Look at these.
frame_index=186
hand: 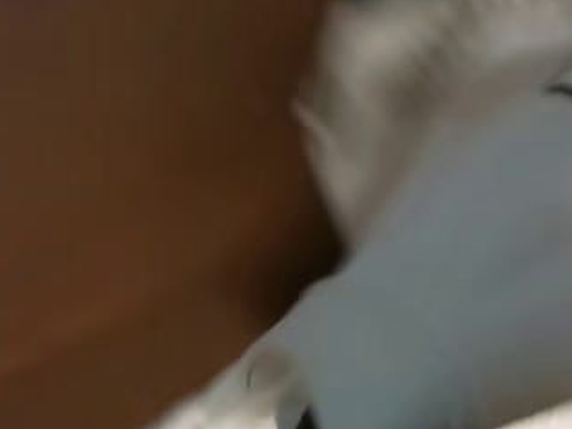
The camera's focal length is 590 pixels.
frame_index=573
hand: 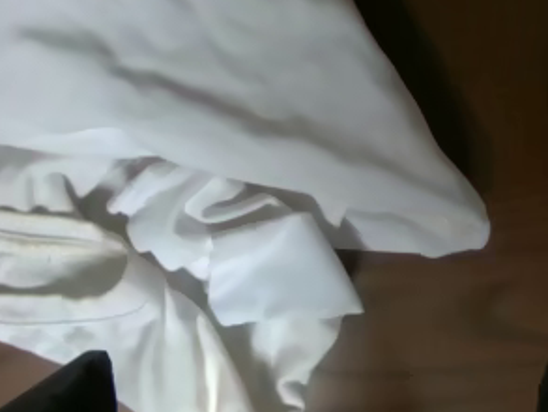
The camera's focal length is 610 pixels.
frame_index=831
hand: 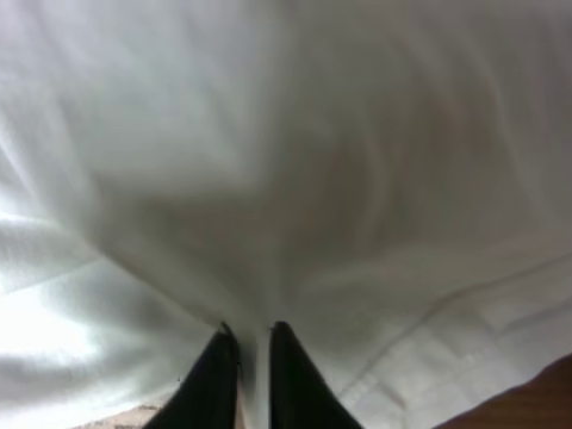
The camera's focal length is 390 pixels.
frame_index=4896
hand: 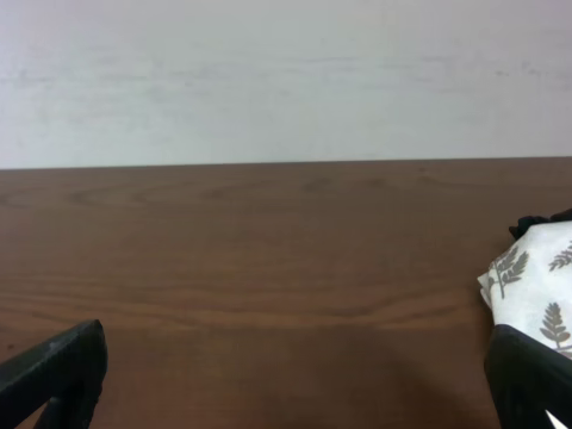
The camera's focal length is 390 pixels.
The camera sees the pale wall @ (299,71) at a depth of 0.546 metres.
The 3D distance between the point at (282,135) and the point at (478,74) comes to 0.292 metres.
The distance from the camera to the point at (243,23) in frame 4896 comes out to 0.517 metres.
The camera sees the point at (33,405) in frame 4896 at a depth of 0.072 metres.
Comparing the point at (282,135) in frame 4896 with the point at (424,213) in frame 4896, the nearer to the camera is the point at (424,213) in frame 4896.
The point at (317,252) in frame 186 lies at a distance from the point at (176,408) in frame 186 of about 0.116 metres.
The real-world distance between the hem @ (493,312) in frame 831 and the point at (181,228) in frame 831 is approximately 0.096 metres.
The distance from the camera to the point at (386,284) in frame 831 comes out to 0.107 metres.
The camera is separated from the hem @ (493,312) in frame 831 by 0.121 metres.
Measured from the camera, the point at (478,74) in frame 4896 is 0.535 metres away.
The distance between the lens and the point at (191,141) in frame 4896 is 0.607 metres.
